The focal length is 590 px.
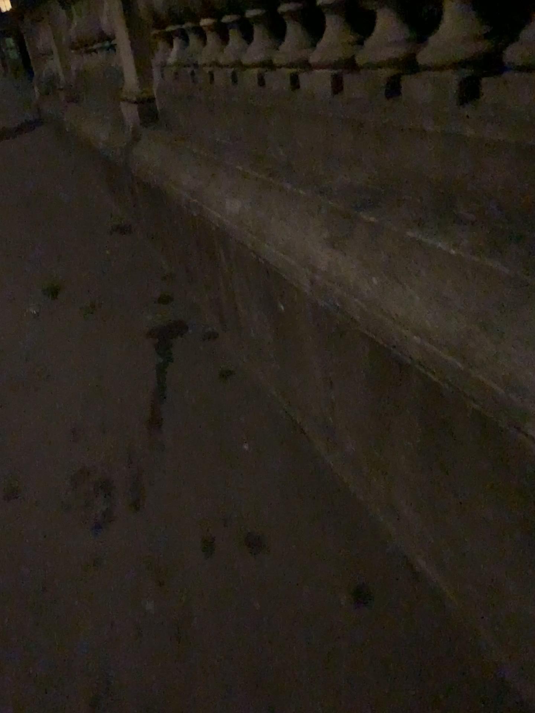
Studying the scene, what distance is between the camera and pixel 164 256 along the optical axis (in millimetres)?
2982

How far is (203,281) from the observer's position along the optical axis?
2494mm

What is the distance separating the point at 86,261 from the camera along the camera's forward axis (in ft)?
11.3

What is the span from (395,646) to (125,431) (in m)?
1.14

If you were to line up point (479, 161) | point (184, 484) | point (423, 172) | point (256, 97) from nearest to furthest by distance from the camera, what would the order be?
1. point (479, 161)
2. point (423, 172)
3. point (184, 484)
4. point (256, 97)

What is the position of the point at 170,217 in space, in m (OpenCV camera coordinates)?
(-0.44, -0.61, 2.72)

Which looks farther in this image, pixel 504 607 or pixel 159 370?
pixel 159 370

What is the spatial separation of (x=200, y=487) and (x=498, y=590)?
91 cm

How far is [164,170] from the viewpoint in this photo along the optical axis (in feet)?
8.77

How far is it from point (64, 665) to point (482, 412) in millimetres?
1093

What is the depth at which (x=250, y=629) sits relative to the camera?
136 centimetres

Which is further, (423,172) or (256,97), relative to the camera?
(256,97)

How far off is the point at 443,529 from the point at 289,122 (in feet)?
4.07

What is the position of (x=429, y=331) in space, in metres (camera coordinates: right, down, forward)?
(0.30, -0.03, 1.08)

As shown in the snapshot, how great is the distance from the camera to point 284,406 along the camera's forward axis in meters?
1.99

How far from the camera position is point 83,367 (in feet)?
8.04

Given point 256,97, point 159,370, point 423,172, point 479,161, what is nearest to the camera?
point 479,161

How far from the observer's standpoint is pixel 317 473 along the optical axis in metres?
1.75

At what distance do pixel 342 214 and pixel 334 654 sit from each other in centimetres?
99

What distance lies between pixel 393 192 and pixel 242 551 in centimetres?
98

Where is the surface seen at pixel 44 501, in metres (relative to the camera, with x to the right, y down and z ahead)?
(-0.68, 0.47, 1.80)

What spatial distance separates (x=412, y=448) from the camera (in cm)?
124

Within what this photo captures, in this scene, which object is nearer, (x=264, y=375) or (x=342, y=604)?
(x=342, y=604)
